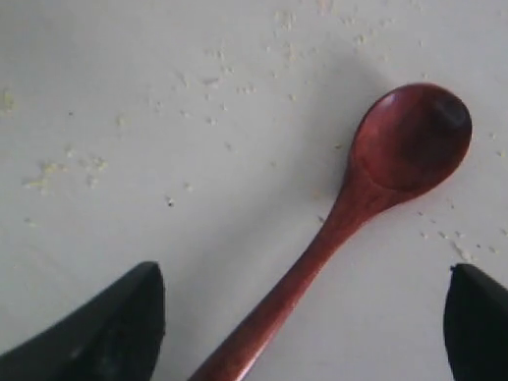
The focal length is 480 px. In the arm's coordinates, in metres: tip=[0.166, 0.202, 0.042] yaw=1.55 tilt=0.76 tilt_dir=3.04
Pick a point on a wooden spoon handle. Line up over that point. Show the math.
Wooden spoon handle: pixel (277, 307)
Where the gripper would land: (292, 318)
Error right in the image: about -0.005 m
Error up in the image: about 0.003 m
Image right, in the arm's axes = (cos(yaw), sin(yaw)) = (cos(1.55), sin(1.55)) = (0.021, 1.000)
Image up, in the arm's axes = (-sin(yaw), cos(yaw)) = (-1.000, 0.021)
Move = error right * image right + error up * image up = -0.005 * (0.021, 1.000) + 0.003 * (-1.000, 0.021) = (-0.003, -0.005) m
Target = tip + move = (0.166, 0.202) + (-0.003, -0.005) = (0.163, 0.197) m
Length of the move = sqrt((-0.003)^2 + (-0.005)^2) = 0.006 m
Already lined up (within 0.02 m)? 0.006 < 0.02, so yes
